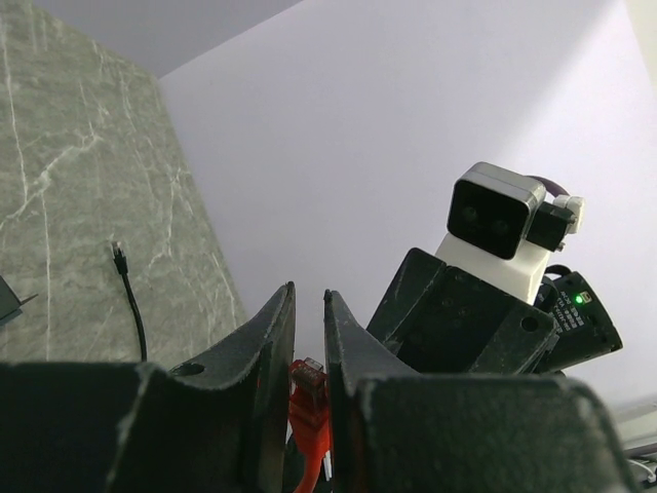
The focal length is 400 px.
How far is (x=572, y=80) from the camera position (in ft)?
2.322

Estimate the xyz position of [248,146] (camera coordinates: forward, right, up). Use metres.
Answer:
(0.823, -0.160, 0.211)

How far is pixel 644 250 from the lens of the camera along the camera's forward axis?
0.703 m

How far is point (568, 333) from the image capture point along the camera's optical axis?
0.259m

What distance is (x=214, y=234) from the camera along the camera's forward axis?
2.695 feet

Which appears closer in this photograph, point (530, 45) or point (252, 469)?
point (252, 469)

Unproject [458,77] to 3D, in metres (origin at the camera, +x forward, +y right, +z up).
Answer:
(0.741, 0.244, 0.319)

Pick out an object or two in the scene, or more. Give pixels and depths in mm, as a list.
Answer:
- red plug (308, 396): 132 mm

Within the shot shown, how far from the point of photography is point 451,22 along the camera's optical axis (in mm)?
738

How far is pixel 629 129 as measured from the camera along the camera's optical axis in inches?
27.41

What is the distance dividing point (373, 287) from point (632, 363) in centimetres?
48.4

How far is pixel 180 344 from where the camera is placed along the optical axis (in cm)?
58.3

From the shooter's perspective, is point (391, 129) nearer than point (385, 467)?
No

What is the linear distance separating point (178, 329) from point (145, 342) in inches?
3.20

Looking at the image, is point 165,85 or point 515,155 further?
point 165,85

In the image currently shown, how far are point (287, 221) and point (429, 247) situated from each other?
0.932 feet

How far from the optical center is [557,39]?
2.323 ft

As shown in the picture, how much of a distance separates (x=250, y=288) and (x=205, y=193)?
8.68 inches
